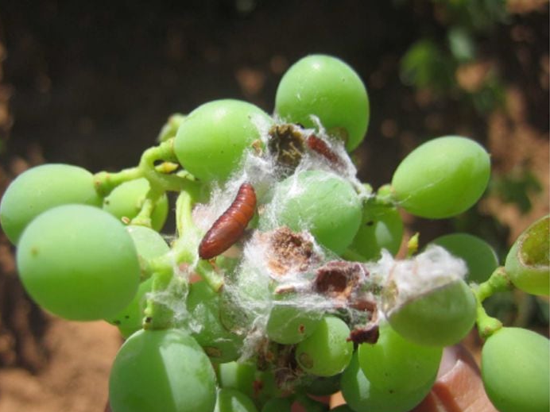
required jaw opening for the green grape at (x=79, y=263) (cm) = 1.6
required jaw opening for the larva segment at (x=230, y=224) (cm) = 0.4
real length of the larva segment at (x=230, y=224) (cm) = 1.2
the green grape at (x=79, y=263) to the larva segment at (x=230, y=224) straight line (cm) = 2.3
